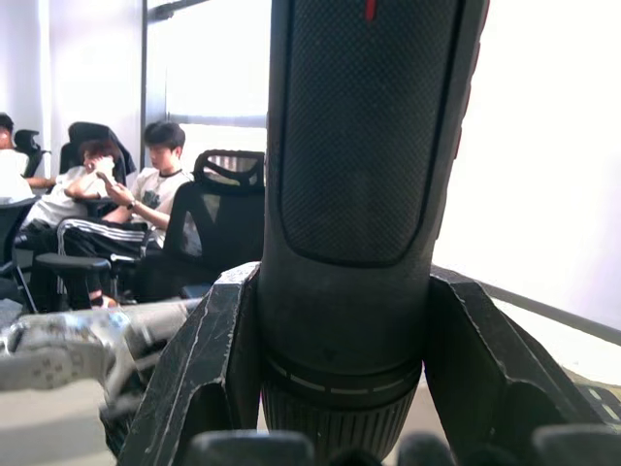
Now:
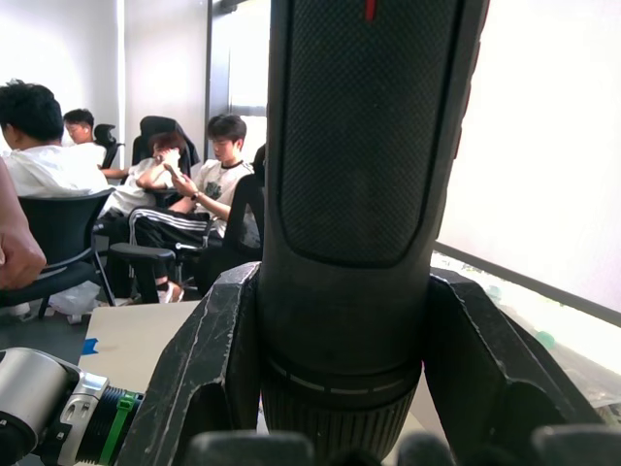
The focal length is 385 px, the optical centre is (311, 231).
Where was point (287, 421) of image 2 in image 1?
on the gripper
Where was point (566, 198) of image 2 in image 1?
[485, 198]
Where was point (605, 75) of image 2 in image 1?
[511, 90]
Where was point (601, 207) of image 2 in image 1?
[513, 205]
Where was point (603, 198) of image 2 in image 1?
[514, 198]
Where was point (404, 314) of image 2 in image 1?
on the gripper
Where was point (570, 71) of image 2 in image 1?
[483, 85]
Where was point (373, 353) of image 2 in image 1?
on the gripper
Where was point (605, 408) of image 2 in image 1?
hidden
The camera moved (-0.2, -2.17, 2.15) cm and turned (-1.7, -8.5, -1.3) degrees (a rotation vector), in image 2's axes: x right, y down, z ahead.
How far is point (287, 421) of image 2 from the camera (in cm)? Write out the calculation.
In image 1: it moves with the camera, so can't triangulate
Depth by eye ≈ 8.2 cm
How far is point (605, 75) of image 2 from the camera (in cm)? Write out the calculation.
In image 1: (511, 90)
Lens distortion: small
Corrected for the turn = (511, 90) rotated by (1.7, 8.5, 1.3) degrees = (597, 68)
Parallax in x = 597 - 605 = -8 px, too small to triangulate
Depth by eye ≈ 77.3 cm
